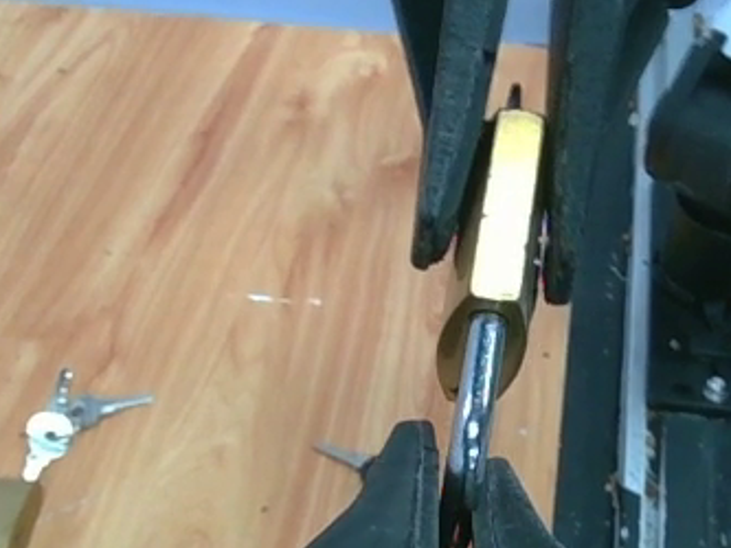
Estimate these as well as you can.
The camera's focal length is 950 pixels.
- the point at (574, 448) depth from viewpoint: 48cm
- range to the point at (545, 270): 13cm
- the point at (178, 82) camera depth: 72cm
